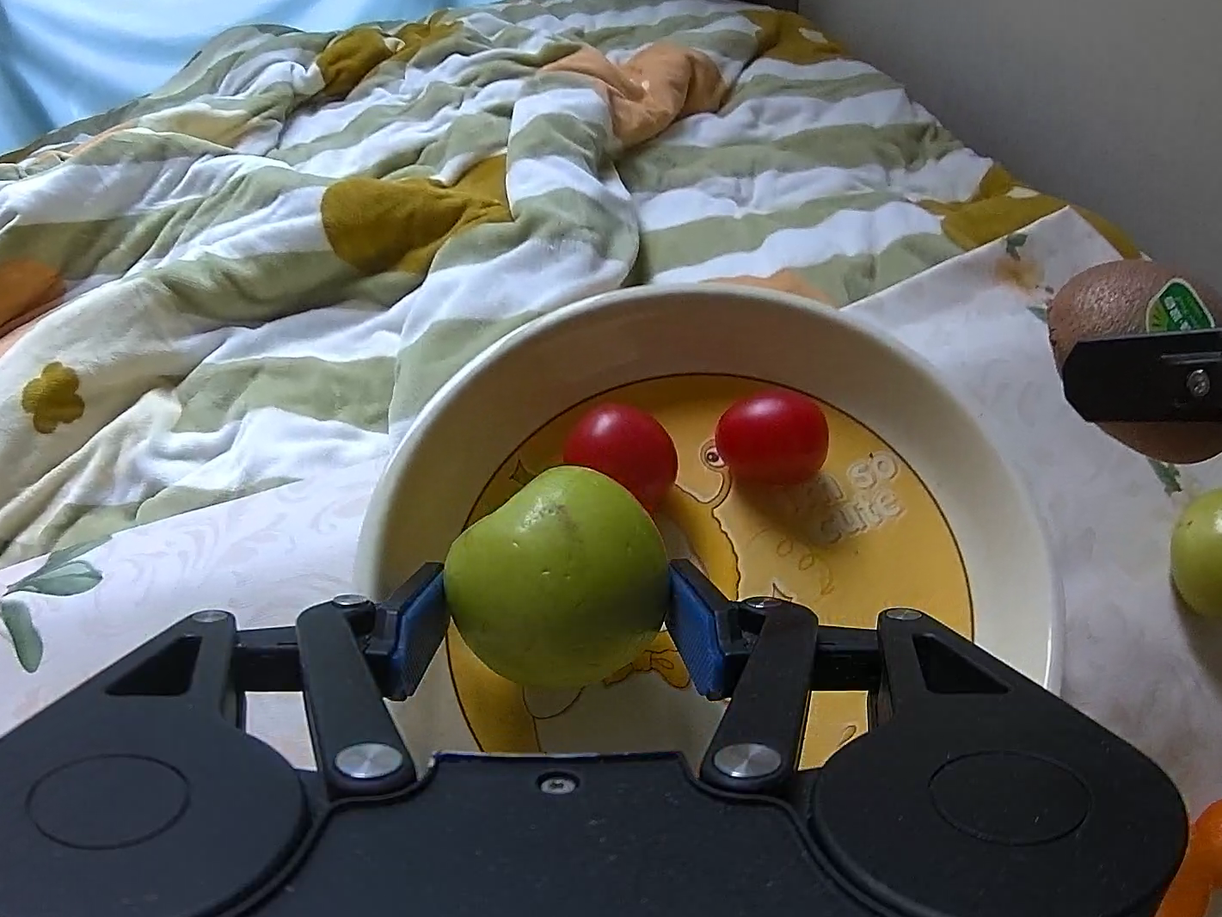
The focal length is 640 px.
A gripper closing on the green fruit needs an opening of about five centimetres.
From the cream plate located at x=930, y=461 to the green fruit located at x=555, y=576 it is fourteen centimetres.
In the comparison between the cream plate and the green fruit, the closer to the camera is the green fruit.
